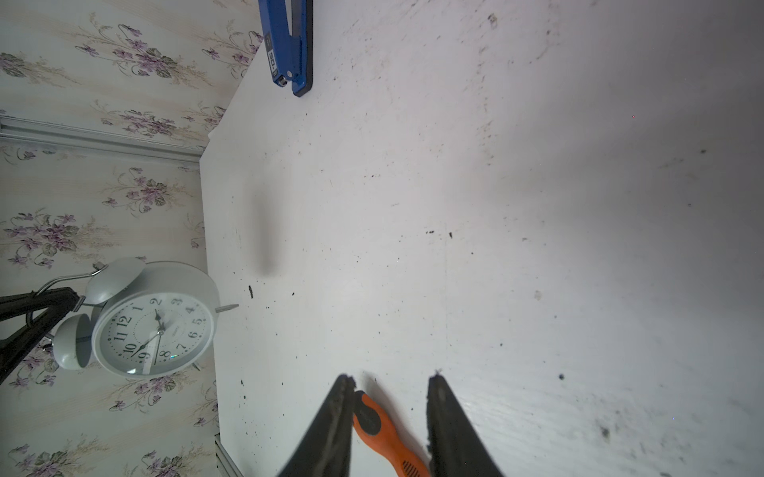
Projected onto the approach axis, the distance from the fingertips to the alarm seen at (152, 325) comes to 18.7 centimeters.
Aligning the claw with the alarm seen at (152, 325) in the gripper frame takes 28.9 centimeters to the left and 15.3 centimeters down.
